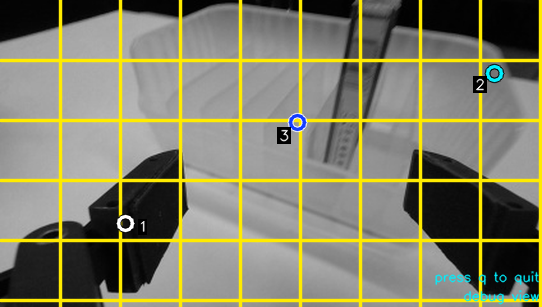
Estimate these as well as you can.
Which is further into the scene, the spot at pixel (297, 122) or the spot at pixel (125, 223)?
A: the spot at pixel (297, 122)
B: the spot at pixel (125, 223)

A: the spot at pixel (297, 122)

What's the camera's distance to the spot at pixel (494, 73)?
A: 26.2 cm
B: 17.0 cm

B: 17.0 cm

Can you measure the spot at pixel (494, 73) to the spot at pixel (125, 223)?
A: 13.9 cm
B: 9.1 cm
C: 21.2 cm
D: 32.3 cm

C: 21.2 cm

